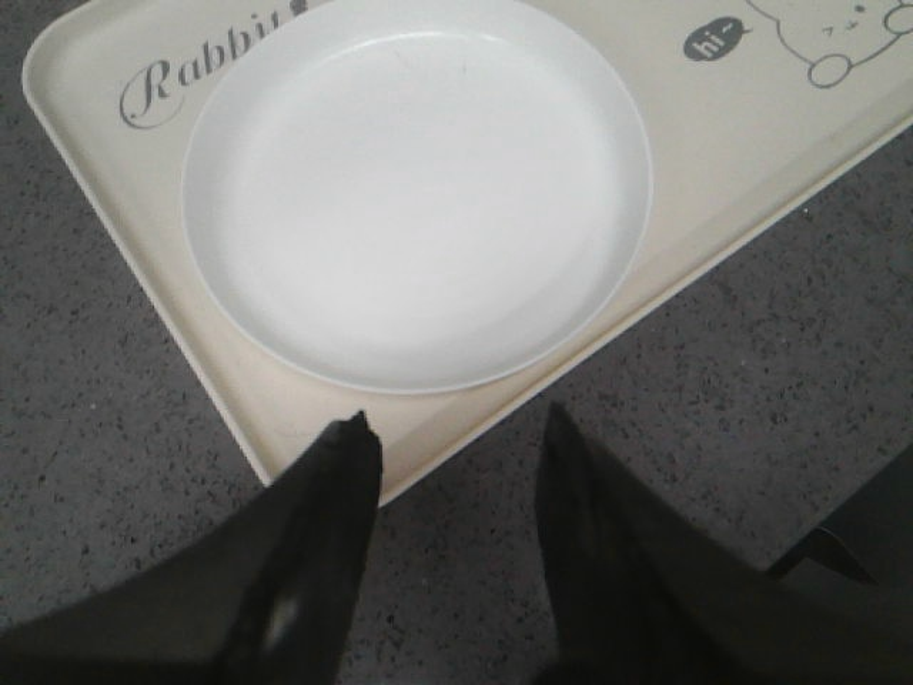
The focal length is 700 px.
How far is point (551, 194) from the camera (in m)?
0.290
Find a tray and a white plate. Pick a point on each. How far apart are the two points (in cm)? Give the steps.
Tray: at (756, 114), depth ≈ 30.2 cm
White plate: at (417, 174), depth ≈ 29.7 cm
Gap in the image plane ≈ 14.8 cm
Depth gap = 30.2 − 29.7 = 0.5 cm
Straight-line distance = √(gap in the image plane² + depth gap²) = √(14.8² + 0.5²) = 14.8 cm
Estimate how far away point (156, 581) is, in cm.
7.2
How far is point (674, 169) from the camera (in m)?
0.295
